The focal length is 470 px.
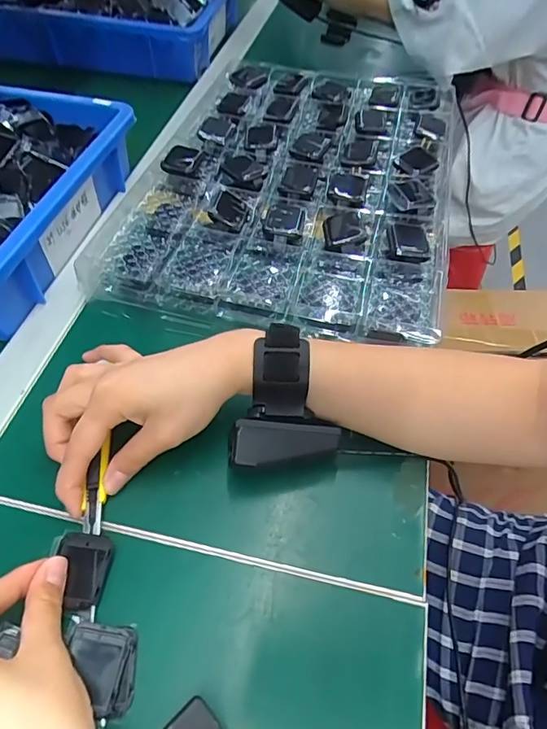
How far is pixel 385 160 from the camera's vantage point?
0.530 m

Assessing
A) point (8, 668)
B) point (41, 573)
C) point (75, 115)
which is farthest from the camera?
point (75, 115)

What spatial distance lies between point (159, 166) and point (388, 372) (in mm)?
330

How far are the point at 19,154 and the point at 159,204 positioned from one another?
0.436 feet

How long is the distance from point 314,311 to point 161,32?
1.792 ft

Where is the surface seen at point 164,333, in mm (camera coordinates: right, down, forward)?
(-94, -26, 402)

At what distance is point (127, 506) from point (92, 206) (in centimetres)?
31.5

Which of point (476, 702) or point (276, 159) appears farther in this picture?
point (276, 159)

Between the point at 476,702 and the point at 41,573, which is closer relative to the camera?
the point at 41,573

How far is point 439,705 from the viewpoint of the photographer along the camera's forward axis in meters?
0.444

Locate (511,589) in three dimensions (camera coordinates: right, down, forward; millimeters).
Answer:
(220, 208, 433)

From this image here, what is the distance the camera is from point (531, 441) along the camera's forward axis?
0.298 m

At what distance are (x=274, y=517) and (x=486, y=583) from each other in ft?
0.855

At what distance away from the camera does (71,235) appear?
44.3 cm

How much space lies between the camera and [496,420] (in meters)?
0.301

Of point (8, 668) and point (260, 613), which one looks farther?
point (260, 613)

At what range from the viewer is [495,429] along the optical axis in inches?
11.93

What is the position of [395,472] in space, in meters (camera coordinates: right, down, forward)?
(0.085, 0.075, 0.326)

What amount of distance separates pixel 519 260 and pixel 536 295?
2.549ft

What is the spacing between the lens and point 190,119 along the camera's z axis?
563 millimetres

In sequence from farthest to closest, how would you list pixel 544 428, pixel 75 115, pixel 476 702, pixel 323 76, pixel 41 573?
pixel 323 76 > pixel 75 115 > pixel 476 702 > pixel 544 428 > pixel 41 573

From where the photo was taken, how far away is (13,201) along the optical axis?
0.431 metres

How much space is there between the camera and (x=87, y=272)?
1.288 ft
